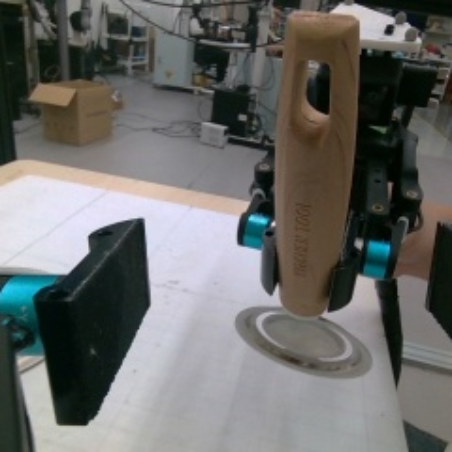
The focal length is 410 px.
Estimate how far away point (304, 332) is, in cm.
37.4
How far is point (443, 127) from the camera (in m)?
4.954
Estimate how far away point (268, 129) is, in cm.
344.7
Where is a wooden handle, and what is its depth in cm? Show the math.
Pixel: (317, 136)
Edges: (276, 162), (351, 167)
Span in pixels = √((351 − 276)² + (167 − 162)²) = 75 px
True span ≈ 2.2 cm
Depth = focal length × true span ÷ span in pixels = 410 × 2.2 ÷ 75 = 12.0 cm
